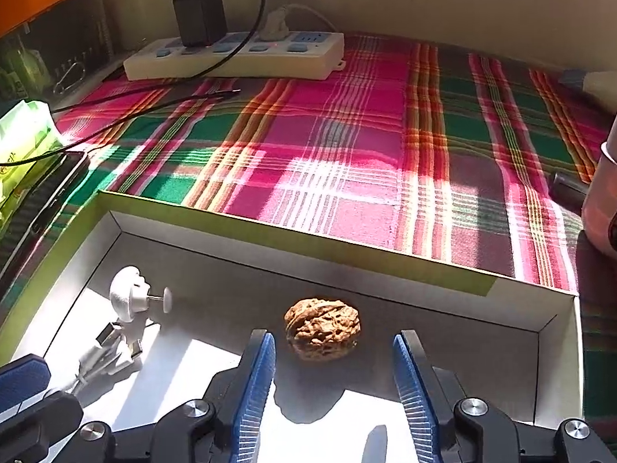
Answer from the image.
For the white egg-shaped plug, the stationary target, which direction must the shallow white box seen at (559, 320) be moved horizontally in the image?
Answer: left
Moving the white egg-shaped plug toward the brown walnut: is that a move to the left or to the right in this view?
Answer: right
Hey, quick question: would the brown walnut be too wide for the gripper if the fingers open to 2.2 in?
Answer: no
